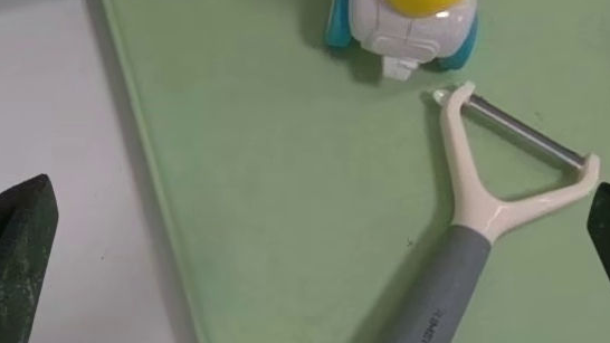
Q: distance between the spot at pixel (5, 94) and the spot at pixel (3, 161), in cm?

2.8

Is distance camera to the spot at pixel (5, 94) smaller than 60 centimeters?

Yes.

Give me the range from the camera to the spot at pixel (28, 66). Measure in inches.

11.2

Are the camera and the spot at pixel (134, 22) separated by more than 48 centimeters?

No.

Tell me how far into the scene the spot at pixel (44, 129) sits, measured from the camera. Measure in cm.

27.6

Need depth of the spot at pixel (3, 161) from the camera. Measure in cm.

27.0

